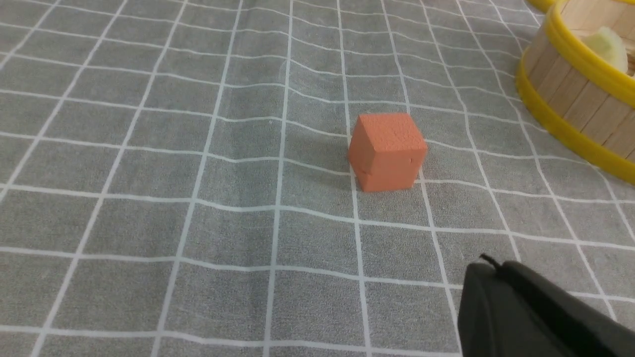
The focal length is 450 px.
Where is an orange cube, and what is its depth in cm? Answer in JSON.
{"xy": [389, 148], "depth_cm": 26.5}
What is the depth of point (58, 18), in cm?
35.7
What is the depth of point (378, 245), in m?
0.26
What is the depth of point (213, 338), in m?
0.20
